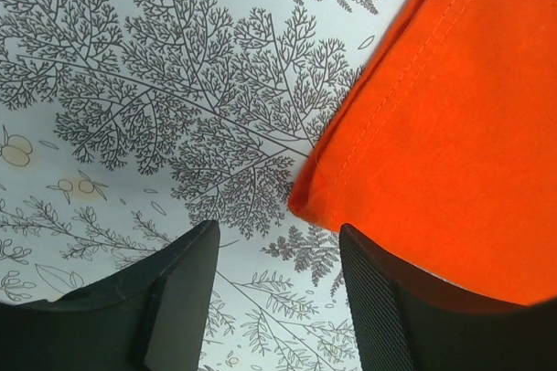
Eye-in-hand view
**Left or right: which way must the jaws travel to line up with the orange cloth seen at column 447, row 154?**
My answer: right.

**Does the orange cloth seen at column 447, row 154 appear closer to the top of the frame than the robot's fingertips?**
Yes.

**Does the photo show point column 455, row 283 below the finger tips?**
Yes.

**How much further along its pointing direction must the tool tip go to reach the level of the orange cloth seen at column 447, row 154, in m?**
Roughly 0.035 metres.

